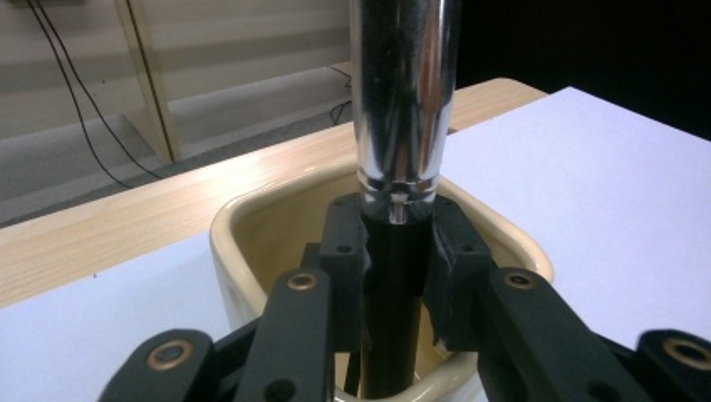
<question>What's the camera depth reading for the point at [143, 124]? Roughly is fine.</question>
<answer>approx. 1.2 meters</answer>
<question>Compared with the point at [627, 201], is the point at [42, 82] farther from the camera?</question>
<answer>yep</answer>
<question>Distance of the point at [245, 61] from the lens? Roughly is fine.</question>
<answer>approx. 1.4 meters</answer>
